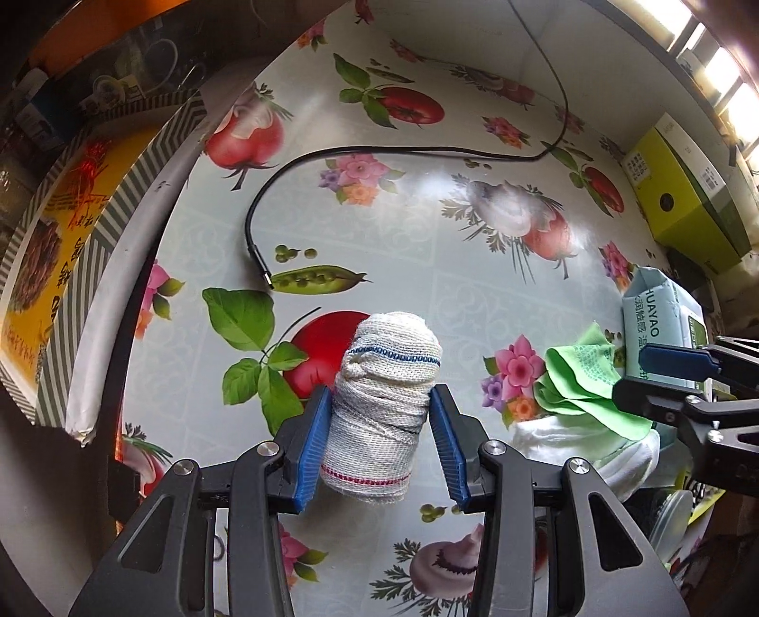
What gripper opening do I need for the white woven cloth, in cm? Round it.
4
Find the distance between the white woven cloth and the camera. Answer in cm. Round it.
11
